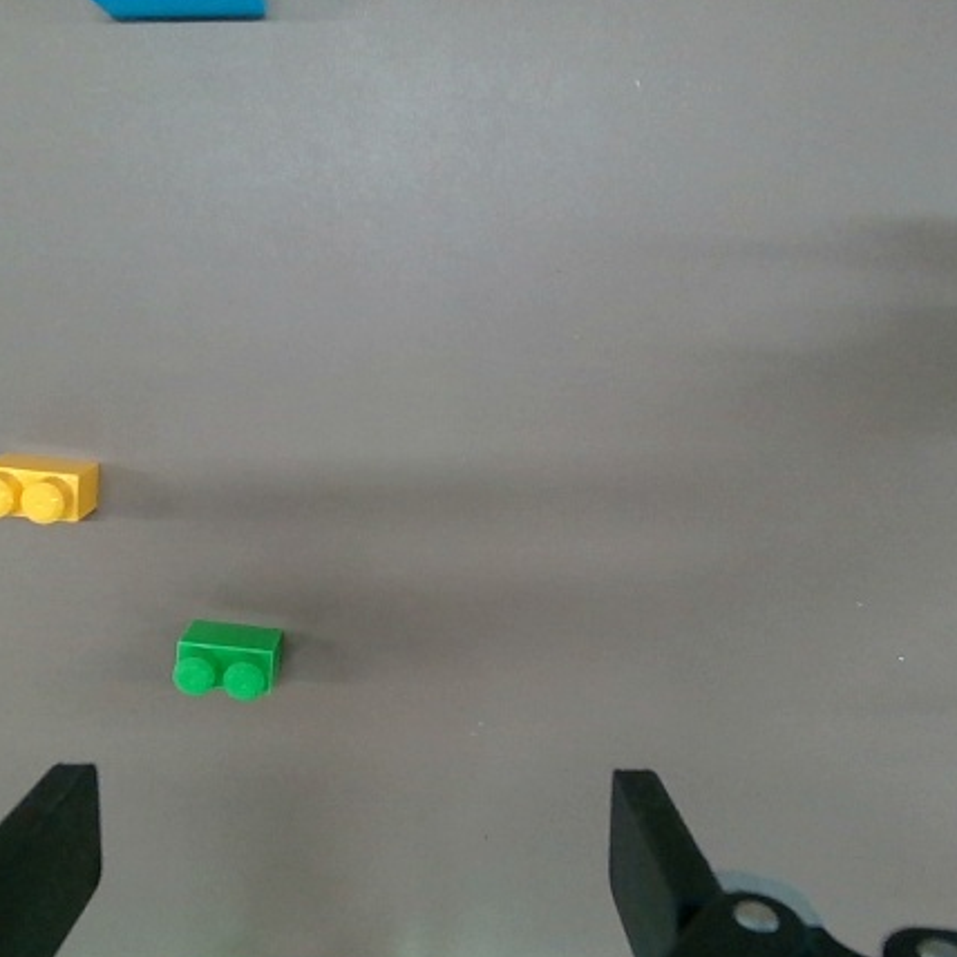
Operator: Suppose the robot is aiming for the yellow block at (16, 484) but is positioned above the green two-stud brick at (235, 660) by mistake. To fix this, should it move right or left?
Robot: left
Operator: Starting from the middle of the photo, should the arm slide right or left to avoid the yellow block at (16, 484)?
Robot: right
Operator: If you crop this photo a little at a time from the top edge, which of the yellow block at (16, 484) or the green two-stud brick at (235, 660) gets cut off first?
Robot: the yellow block
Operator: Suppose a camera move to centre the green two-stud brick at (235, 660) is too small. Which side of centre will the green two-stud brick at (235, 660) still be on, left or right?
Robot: left
